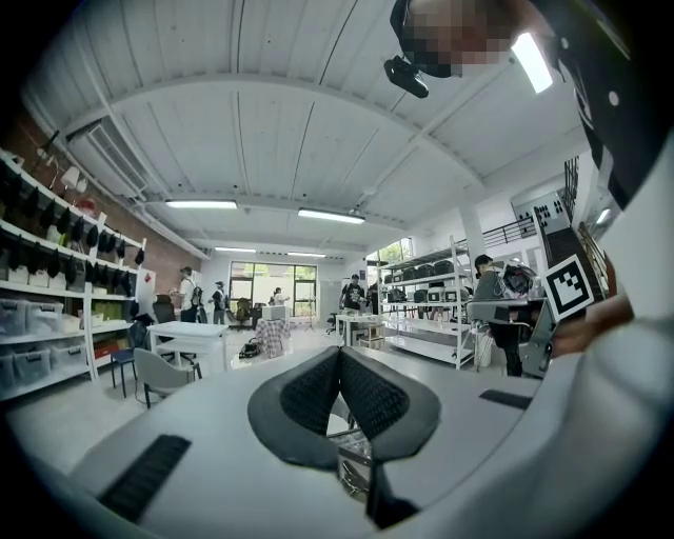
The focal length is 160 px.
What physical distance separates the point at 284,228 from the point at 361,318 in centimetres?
284.8

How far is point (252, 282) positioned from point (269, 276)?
0.63 meters

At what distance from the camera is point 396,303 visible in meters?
3.12

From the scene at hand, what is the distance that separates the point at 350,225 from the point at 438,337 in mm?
3335

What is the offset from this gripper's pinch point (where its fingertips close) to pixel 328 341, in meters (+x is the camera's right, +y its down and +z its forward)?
(-0.261, 1.822, 3.821)

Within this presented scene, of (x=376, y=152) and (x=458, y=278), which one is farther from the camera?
(x=458, y=278)

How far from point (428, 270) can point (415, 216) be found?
1483 millimetres

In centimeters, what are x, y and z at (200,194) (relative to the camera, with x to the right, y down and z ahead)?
(-237.8, -131.3, 210.7)

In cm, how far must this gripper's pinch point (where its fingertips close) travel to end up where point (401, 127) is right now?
186.4

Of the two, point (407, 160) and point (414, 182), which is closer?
point (407, 160)

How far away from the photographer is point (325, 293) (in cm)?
562.3

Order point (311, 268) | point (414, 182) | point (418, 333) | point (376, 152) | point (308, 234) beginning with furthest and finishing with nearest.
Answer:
point (311, 268)
point (308, 234)
point (418, 333)
point (414, 182)
point (376, 152)

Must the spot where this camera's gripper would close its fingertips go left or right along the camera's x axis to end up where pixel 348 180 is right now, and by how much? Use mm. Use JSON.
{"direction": "right", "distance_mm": 152}

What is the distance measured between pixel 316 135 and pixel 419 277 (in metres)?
2.67

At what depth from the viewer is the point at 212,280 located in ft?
15.17

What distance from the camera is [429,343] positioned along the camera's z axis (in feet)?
8.91

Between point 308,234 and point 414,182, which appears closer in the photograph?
point 414,182

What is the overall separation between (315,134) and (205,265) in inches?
215.04

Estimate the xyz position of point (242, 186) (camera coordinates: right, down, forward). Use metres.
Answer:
(-1.547, -1.353, 2.202)

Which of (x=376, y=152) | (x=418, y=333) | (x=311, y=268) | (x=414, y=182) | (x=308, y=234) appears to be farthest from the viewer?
(x=311, y=268)

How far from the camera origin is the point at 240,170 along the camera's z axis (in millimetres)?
1844

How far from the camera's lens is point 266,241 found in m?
4.17

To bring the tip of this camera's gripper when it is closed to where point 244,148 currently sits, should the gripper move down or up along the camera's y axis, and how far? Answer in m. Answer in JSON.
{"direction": "up", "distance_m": 1.545}

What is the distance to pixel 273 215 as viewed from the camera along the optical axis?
124.91 inches

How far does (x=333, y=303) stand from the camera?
5.68m

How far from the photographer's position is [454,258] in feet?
6.58

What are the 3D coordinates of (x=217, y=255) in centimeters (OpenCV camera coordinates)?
(-415.4, -49.9, 474.0)
